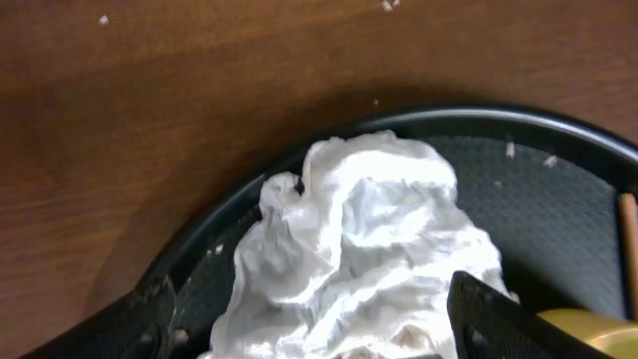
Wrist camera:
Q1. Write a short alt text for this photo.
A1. Dark gripper fingers near a crumpled white tissue on a black, round-edged tray on a brown wooden surface.

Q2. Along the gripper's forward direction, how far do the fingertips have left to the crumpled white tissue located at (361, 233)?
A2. 0.047 m

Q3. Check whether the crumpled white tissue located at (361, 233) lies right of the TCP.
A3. Yes

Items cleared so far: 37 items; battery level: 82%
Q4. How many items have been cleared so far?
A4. 37 items

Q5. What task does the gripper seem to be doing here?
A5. It seems to be picking up or putting down a crumpled white tissue on a black tray.

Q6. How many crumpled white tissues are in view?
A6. There is one crumpled white tissue in view.

